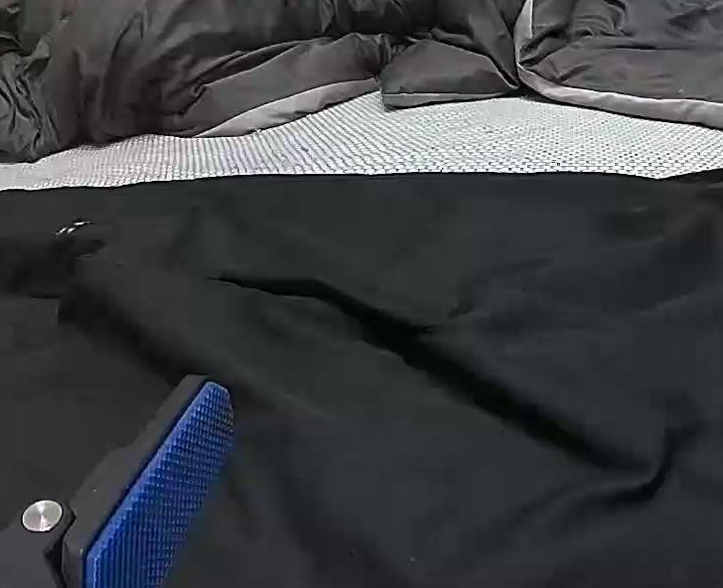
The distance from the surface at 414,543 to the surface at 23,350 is 25.4cm.
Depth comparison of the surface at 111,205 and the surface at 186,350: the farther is the surface at 111,205.
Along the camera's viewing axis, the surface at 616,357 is 22.2cm out.
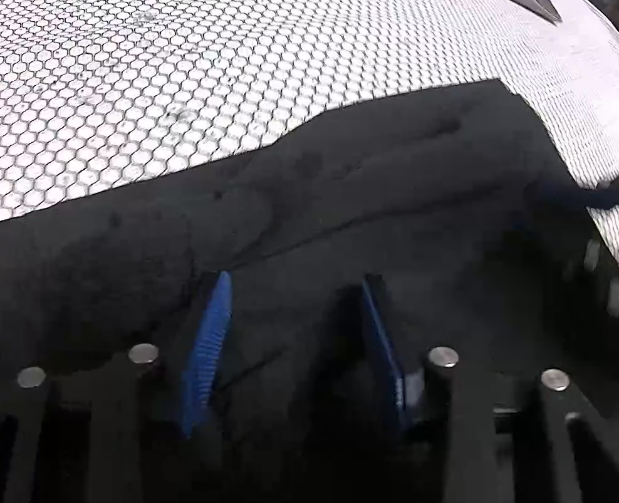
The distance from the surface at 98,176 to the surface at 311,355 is 11.4cm.
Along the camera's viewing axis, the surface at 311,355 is 14.0cm out.
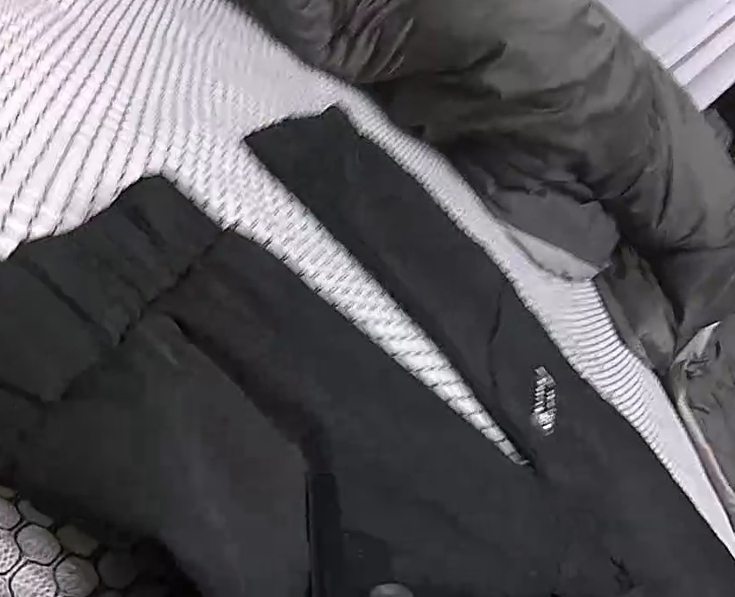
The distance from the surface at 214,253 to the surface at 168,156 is 8.3cm.
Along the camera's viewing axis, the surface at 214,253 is 19.2cm out.
